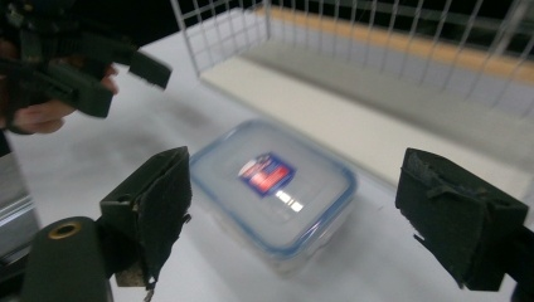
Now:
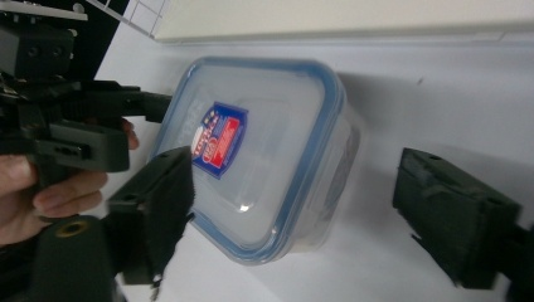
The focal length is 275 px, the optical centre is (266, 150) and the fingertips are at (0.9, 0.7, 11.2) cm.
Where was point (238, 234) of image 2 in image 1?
[267, 236]
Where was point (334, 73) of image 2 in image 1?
[358, 180]
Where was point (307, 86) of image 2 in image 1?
[338, 177]
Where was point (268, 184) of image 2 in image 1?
[300, 216]
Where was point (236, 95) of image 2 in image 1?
[288, 156]
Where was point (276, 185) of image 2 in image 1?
[305, 219]
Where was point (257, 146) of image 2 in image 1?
[297, 193]
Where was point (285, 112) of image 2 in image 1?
[321, 184]
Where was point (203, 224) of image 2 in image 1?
[239, 222]
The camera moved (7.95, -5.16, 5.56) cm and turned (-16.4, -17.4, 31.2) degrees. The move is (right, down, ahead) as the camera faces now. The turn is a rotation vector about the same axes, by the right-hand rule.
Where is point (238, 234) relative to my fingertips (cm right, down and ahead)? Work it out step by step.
Same point in image 1: (267, 236)
Lens distortion: small
Without the rotation = (267, 236) rotated by (16.4, 17.4, -31.2) degrees = (373, 125)
Parallax in x = 373 - 238 = 135 px
Pixels from centre = 373 - 266 = 107 px
Depth = (focal length * move right - pixels from centre * move ahead) / parallax = (275 * 7.95 - 107 * 5.56) / 135 = (2186.25 - 594.92) / 135 = 1591.33 / 135 = 11.8 cm
Right of the camera = (x - centre x) * depth / focal length = (238 - 266) * 11.8 / 275 = -1.2 cm
Down from the camera = (y - centre y) * depth / focal length = (234 - 150) * 11.8 / 275 = 3.6 cm
Offset = (right, down, depth) - fingertips = (-1.2, 3.6, 11.8) - (0.9, 0.7, 11.2) = (-2.1, 2.9, 0.6) cm
Between the fingers? no
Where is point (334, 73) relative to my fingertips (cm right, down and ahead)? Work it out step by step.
Same point in image 1: (358, 180)
Lens distortion: small
Without the rotation = (358, 180) rotated by (16.4, 17.4, -31.2) degrees = (447, 12)
Parallax in x = 447 - 334 = 113 px
Pixels from centre = 447 - 266 = 181 px
Depth = (focal length * move right - pixels from centre * move ahead) / parallax = (275 * 7.95 - 181 * 5.56) / 113 = (2186.25 - 1006.36) / 113 = 1179.89 / 113 = 10.4 cm
Right of the camera = (x - centre x) * depth / focal length = (334 - 266) * 10.4 / 275 = 2.6 cm
Down from the camera = (y - centre y) * depth / focal length = (73 - 150) * 10.4 / 275 = -2.9 cm
Offset = (right, down, depth) - fingertips = (2.6, -2.9, 10.4) - (0.9, 0.7, 11.2) = (1.7, -3.6, -0.8) cm
Between the fingers? no
